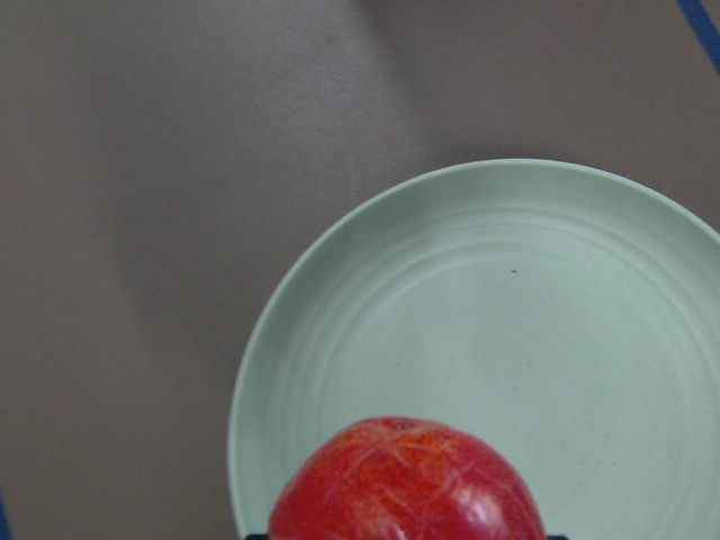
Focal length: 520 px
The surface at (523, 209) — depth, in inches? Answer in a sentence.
In this image, the depth of the surface at (523, 209) is roughly 9.3in.
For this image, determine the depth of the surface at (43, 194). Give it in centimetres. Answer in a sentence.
The range from the camera to the surface at (43, 194) is 27.6cm.
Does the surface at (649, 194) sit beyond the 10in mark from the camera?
no
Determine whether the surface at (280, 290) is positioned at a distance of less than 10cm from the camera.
no
